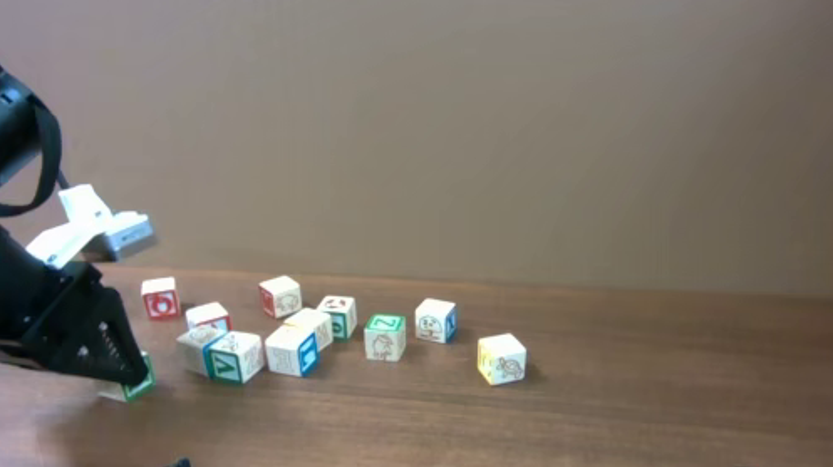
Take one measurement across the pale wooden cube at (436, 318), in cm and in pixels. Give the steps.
True size ≈ 3.9 cm
Endpoints: (436, 300), (436, 342)
Size in the image = 342 - 300 = 42 px
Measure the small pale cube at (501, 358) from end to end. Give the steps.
True size ≈ 3.9 cm
Endpoints: (501, 335), (501, 382)
Size in the image = 382 - 335 = 47 px
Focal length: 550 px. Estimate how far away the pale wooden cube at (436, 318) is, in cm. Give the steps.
Distance = focal length × true size / size in the image = 550 × 3.9 / 42 = 51.1 cm
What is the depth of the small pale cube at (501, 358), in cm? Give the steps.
Distance = focal length × true size / size in the image = 550 × 3.9 / 47 = 45.6 cm
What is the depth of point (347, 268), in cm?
64.5
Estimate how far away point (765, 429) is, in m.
0.41
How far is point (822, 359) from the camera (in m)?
0.50
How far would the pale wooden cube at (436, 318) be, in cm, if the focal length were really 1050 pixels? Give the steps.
Distance = focal length × true size / size in the image = 1050 × 3.9 / 42 = 97.5 cm
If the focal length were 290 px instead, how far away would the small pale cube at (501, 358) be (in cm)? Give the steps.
Distance = focal length × true size / size in the image = 290 × 3.9 / 47 = 24.1 cm
